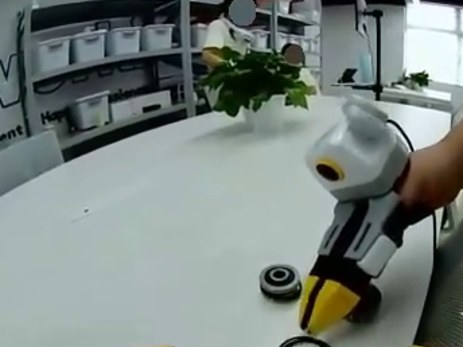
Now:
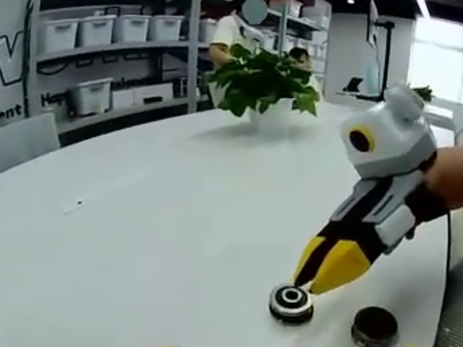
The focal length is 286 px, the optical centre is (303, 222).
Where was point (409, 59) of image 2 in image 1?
[403, 46]
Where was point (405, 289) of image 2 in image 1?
[394, 267]
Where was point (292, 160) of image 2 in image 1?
[287, 155]
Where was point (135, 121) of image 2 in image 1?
[135, 131]
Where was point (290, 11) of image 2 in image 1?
[279, 8]
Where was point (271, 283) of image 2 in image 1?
[263, 269]
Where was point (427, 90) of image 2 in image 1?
[423, 75]
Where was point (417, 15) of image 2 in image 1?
[407, 1]
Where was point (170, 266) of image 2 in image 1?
[171, 261]
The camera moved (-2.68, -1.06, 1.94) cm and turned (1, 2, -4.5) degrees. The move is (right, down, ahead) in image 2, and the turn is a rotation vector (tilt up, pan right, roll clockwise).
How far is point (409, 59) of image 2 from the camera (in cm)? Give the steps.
Match in image 1: (403, 46)
Lens distortion: too large to triangulate
Depth ~ 457.4 cm
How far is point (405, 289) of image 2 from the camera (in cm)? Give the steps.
Match in image 1: (394, 267)
Lens distortion: too large to triangulate
Depth ~ 31.1 cm
